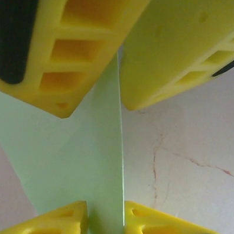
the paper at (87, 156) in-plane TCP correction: 8 mm to the left, 6 mm up
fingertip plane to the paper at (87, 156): 32 mm
